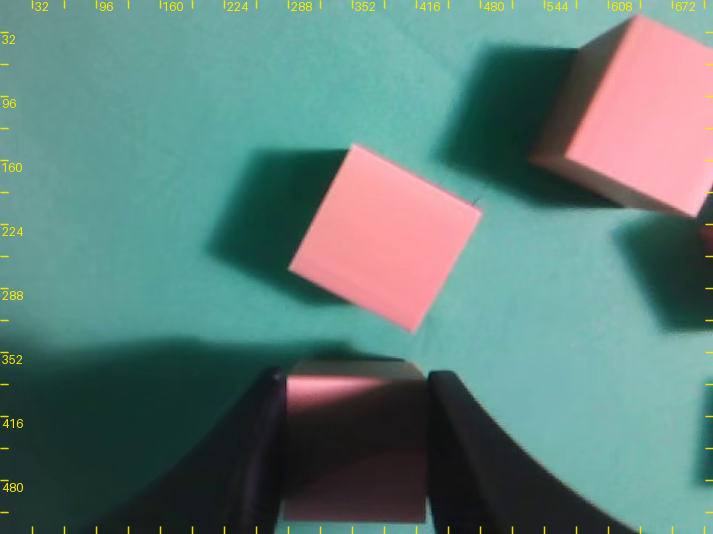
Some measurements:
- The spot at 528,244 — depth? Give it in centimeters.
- 14.2 centimeters
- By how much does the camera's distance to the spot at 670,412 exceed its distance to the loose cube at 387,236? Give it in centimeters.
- 3.6 centimeters
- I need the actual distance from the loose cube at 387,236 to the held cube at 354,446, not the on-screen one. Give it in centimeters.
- 4.3 centimeters
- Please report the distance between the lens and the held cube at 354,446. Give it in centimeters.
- 11.0 centimeters
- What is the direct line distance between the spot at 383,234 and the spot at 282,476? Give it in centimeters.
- 5.2 centimeters
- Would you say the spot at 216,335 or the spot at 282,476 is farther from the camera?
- the spot at 216,335
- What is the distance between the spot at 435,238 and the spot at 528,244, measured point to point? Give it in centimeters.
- 4.1 centimeters
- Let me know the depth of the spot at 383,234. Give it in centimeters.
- 11.2 centimeters
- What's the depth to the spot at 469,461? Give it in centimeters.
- 8.2 centimeters
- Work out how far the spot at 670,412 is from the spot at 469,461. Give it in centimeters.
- 9.5 centimeters
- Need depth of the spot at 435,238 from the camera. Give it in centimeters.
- 11.2 centimeters
